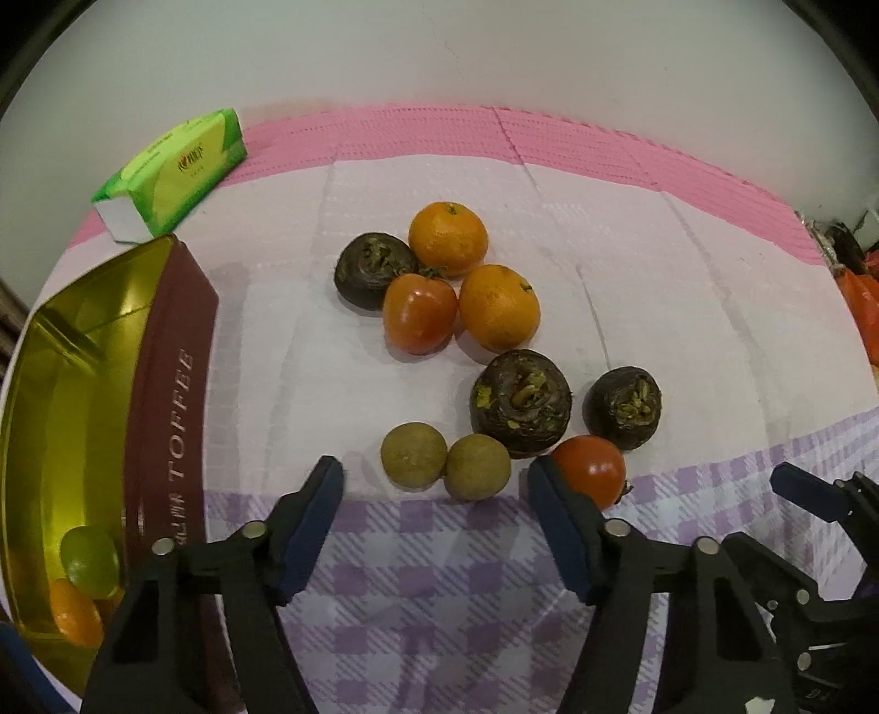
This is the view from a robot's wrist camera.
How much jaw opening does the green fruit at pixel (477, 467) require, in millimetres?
23 millimetres
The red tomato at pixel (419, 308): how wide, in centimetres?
3.0 centimetres
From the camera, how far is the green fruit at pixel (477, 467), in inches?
4.3 inches
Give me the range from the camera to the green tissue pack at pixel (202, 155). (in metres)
0.190 metres
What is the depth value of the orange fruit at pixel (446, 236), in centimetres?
14.8 centimetres
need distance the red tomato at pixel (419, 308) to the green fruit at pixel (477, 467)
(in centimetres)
6.4 centimetres
